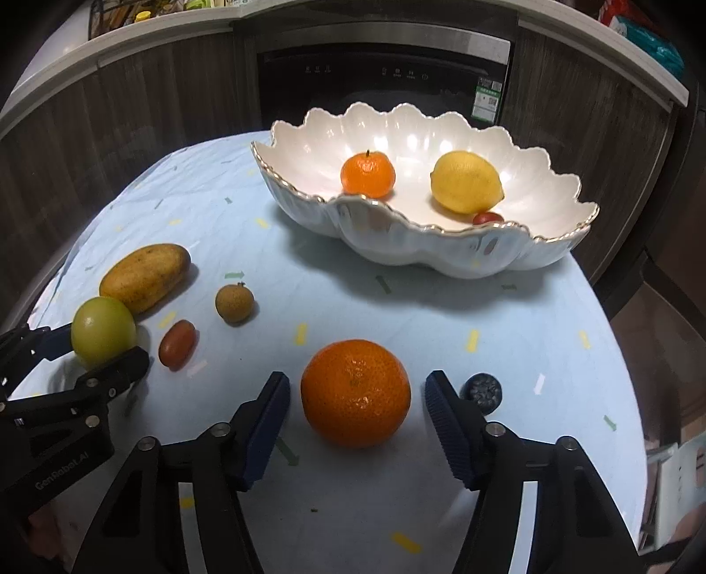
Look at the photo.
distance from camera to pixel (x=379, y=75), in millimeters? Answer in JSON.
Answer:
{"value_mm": 389}
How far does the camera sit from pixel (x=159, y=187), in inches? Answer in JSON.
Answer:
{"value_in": 10.4}
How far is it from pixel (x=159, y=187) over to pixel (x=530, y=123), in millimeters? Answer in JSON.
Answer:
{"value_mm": 582}
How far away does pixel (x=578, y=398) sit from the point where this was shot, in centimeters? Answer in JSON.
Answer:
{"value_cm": 11.7}
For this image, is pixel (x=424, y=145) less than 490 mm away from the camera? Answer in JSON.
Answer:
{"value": true}
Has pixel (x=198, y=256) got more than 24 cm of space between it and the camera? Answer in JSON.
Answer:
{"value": false}
